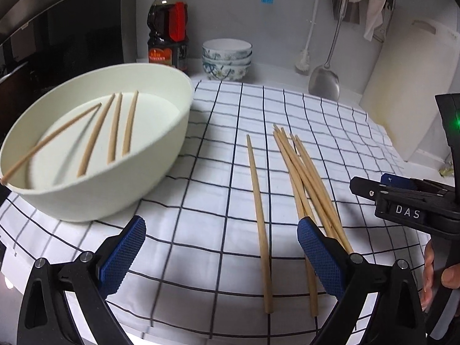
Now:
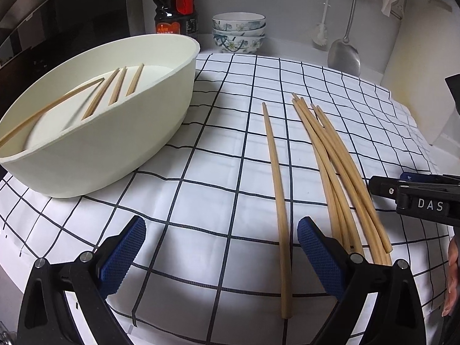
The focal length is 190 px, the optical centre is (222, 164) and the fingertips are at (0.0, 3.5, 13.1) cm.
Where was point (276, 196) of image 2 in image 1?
[257, 220]
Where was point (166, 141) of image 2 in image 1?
[166, 173]
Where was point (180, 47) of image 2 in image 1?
[174, 81]
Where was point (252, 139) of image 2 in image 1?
[238, 170]
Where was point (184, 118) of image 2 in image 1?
[180, 151]
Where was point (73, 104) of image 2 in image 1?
[75, 129]
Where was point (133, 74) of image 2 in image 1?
[129, 102]
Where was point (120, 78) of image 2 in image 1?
[118, 105]
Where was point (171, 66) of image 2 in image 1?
[165, 97]
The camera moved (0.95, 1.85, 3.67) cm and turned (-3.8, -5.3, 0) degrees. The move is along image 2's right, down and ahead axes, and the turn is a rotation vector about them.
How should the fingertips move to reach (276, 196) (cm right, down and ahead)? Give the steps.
Match in image 1: (257, 220)
Lens distortion: small
Without the rotation = (257, 220) rotated by (3.8, 5.3, 0) degrees = (275, 208)
Shift in y = 208 - 196 = 12 px
Pixels from centre = 208 - 164 = 44 px
Depth = (focal length * move down - pixels from centre * move ahead) / shift = (190 * 1.85 - 44 * 3.67) / 12 = (351.5 - 161.48) / 12 = 190.02 / 12 = 15.8 cm
Right of the camera ≈ 4.7 cm
Down from the camera ≈ 2.8 cm
Offset = (right, down, depth) - fingertips = (4.7, 2.8, 15.8) - (0.0, 3.5, 13.1) = (4.7, -0.7, 2.7) cm
If I closed now, would that point be between the fingertips? no
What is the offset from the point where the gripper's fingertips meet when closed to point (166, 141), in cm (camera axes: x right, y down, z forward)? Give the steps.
Match in image 1: (166, 173)
Lens distortion: small
Without the rotation = (166, 173) rotated by (3.8, 5.3, 0) degrees = (185, 160)
Shift in x = 185 - 166 = 19 px
Pixels from centre = 185 - 222 = -37 px
Depth = (focal length * move right - pixels from centre * move ahead) / shift = (190 * 0.95 - (-37) * 3.67) / 19 = (180.5 - (-135.79)) / 19 = 316.29 / 19 = 16.6 cm
Right of the camera ≈ -5.1 cm
Down from the camera ≈ -2.1 cm
Offset = (right, down, depth) - fingertips = (-5.1, -2.1, 16.6) - (0.0, 3.5, 13.1) = (-5.1, -5.6, 3.5) cm
If I closed now, would that point be between the fingertips? no
